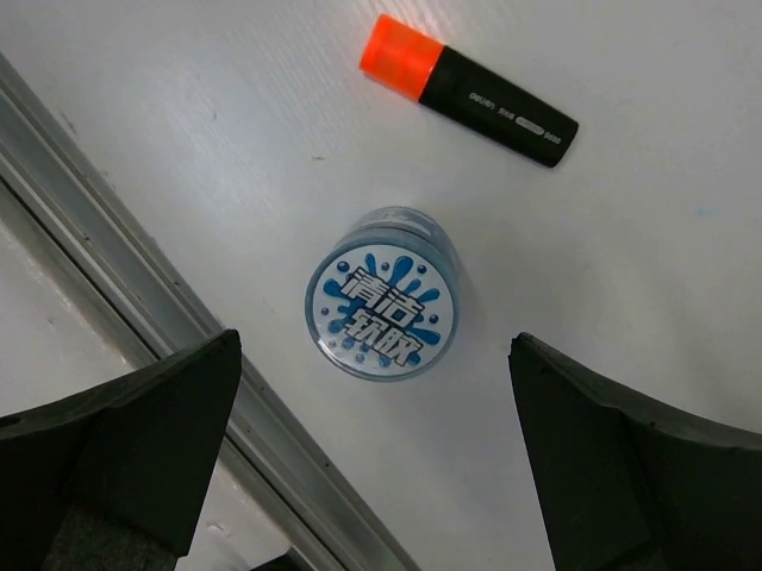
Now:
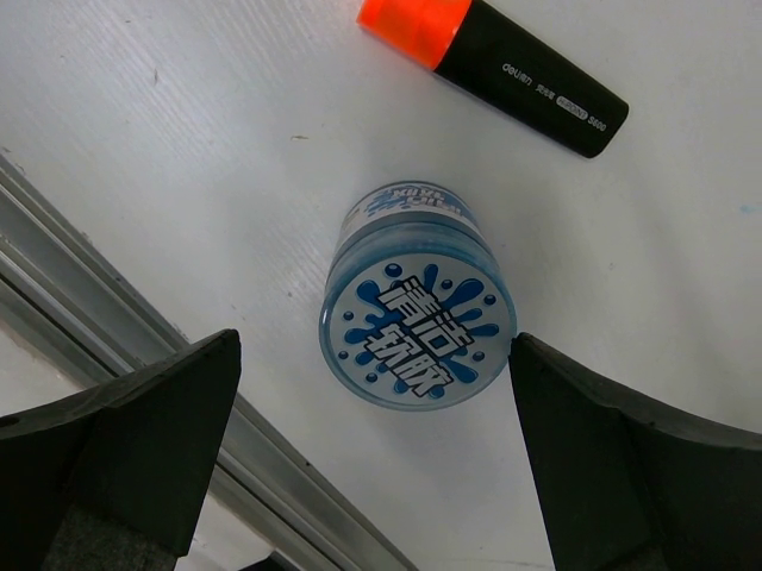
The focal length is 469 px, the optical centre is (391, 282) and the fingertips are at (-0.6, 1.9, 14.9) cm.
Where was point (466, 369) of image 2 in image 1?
[428, 332]
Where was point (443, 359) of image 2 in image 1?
[408, 329]
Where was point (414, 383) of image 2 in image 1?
[394, 355]
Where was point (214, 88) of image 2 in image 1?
[256, 122]
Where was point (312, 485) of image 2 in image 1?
[331, 487]
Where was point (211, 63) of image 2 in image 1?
[254, 104]
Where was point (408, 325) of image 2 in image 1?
[370, 307]
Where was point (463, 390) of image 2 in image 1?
[432, 352]
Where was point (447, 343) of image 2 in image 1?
[405, 314]
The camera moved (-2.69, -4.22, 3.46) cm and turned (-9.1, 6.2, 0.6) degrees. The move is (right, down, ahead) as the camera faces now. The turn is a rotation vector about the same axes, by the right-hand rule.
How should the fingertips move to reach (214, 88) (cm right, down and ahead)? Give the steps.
In image 1: (256, 122)
Lens distortion: small
Without the rotation = (256, 122) rotated by (9.1, -6.2, -0.6) degrees = (184, 26)
Shift in y = 26 − 88 = -62 px
Pixels from centre = 26 − 282 = -256 px
Depth = (focal length × move down − pixels from centre × move ahead) ÷ shift = (469 × (-4.22) − (-256) × 3.46) ÷ (-62) = (-1979.18 − (-885.76)) ÷ (-62) = -1093.42 ÷ (-62) = 17.6 cm
Right of the camera = (x − centre x) × depth ÷ focal length = (214 − 391) × 17.6 ÷ 469 = -6.6 cm
Down from the camera = (y − centre y) × depth ÷ focal length = (88 − 282) × 17.6 ÷ 469 = -7.3 cm
From the fingertips = (right, down, depth) − fingertips = (-6.6, -7.3, 17.6) − (-0.6, 1.9, 14.9) = (-6.0, -9.2, 2.7) cm
Would closing now pinch that exact spot? no
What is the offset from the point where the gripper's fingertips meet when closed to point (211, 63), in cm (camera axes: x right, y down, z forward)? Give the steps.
In image 1: (254, 104)
Lens distortion: small
Without the rotation = (254, 104) rotated by (9.1, -6.2, -0.6) degrees = (181, 5)
Shift in y = 5 − 63 = -58 px
Pixels from centre = 5 − 282 = -277 px
Depth = (focal length × move down − pixels from centre × move ahead) ÷ shift = (469 × (-4.22) − (-277) × 3.46) ÷ (-58) = (-1979.18 − (-958.42)) ÷ (-58) = -1020.76 ÷ (-58) = 17.6 cm
Right of the camera = (x − centre x) × depth ÷ focal length = (211 − 391) × 17.6 ÷ 469 = -6.8 cm
Down from the camera = (y − centre y) × depth ÷ focal length = (63 − 282) × 17.6 ÷ 469 = -8.2 cm
From the fingertips = (right, down, depth) − fingertips = (-6.8, -8.2, 17.6) − (-0.6, 1.9, 14.9) = (-6.2, -10.1, 2.7) cm
Would closing now pinch that exact spot? no
